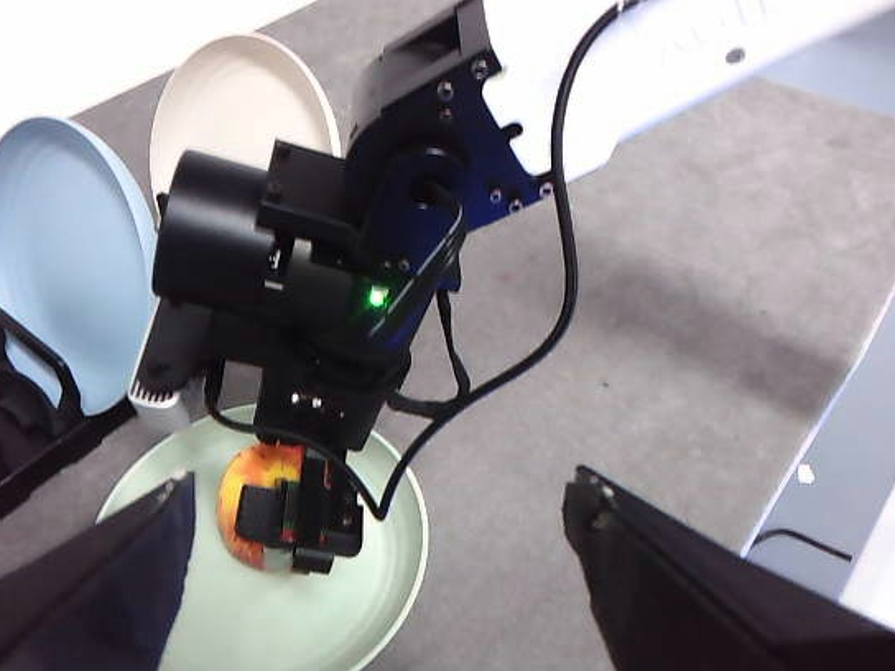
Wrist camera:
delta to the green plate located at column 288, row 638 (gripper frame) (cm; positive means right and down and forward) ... -5.4, +22.9, +22.7
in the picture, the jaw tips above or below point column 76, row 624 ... above
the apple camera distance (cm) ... 43.4
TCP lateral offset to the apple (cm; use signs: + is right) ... -8.9
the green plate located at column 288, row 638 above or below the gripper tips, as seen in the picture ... below
